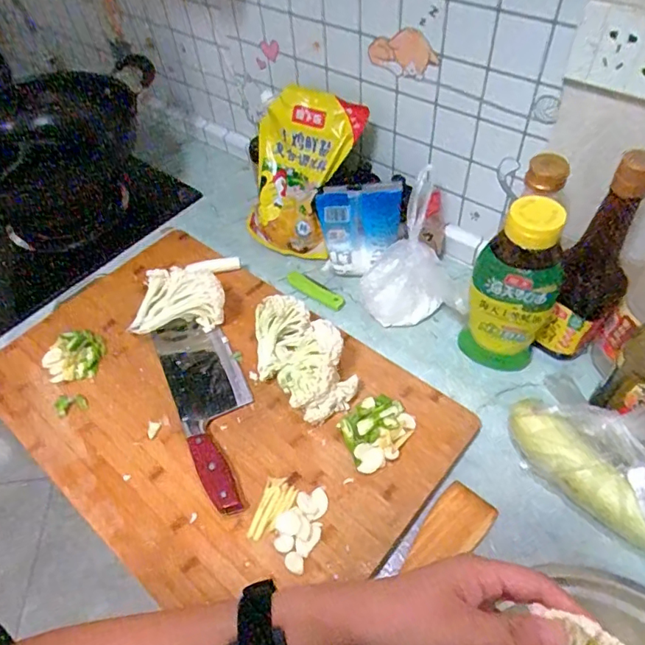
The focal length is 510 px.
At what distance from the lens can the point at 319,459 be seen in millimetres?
573

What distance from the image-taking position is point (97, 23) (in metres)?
0.955

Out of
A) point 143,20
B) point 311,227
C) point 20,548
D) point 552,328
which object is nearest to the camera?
point 552,328

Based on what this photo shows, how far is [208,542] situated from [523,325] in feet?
1.378

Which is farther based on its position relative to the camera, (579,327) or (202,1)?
(202,1)

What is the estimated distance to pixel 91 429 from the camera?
2.031ft

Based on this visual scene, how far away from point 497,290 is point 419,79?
0.968 ft

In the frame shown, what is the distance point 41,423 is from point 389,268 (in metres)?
0.471

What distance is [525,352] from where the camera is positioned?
66.3 cm

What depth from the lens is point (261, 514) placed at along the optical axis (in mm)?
535

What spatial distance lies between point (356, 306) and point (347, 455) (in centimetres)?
24.1

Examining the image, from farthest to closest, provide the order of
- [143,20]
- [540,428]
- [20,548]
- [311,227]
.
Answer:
[20,548] > [143,20] > [311,227] > [540,428]

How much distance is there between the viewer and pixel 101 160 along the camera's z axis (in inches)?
34.07

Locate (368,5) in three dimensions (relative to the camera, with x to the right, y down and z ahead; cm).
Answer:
(5.7, -39.1, 63.0)

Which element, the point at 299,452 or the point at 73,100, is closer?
the point at 299,452

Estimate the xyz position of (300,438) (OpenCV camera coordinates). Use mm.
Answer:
(-26, 134, 589)

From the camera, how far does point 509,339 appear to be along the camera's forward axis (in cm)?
61.2

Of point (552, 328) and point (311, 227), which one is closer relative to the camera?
point (552, 328)

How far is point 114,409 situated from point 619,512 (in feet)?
1.865

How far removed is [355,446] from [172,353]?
0.984 ft

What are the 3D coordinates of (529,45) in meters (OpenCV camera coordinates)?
(0.215, -0.289, 0.532)

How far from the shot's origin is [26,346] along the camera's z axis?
0.698 m

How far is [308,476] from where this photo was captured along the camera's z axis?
1.842ft
